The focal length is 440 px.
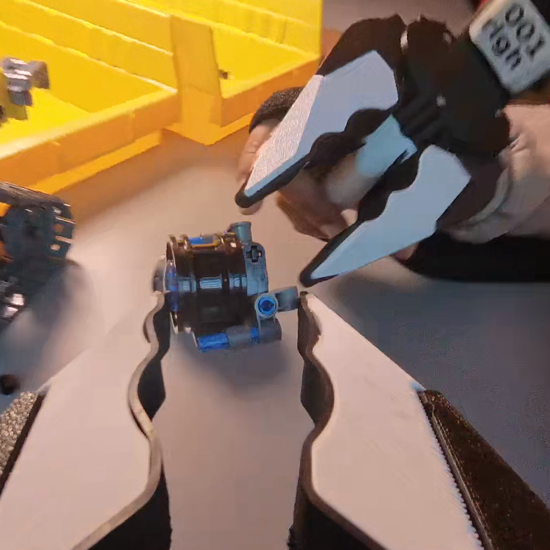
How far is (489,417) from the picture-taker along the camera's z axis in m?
0.249

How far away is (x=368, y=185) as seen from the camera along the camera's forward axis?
0.784ft

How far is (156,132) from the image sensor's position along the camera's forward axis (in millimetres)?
430

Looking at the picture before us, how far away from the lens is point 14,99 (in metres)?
0.250

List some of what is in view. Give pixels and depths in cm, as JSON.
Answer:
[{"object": "grey table", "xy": [484, 360], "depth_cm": 28.5}, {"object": "small black drum-shaped brick assembly", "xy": [211, 286], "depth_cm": 12.7}]

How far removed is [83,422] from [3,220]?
22.0 centimetres

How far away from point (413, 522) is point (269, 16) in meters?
0.598

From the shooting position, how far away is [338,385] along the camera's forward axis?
0.095m

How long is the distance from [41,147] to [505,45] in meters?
0.272

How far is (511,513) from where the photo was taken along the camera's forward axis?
0.221 ft

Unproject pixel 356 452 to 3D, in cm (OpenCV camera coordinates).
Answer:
(1.5, 3.3, 7.7)

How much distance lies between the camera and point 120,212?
34.6cm

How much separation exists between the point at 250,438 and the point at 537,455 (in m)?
0.155

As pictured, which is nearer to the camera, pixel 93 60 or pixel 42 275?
pixel 42 275

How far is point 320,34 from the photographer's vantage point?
548 mm

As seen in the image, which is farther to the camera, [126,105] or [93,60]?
[93,60]

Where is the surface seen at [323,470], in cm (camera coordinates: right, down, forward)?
(0.8, 3.4, 7.3)
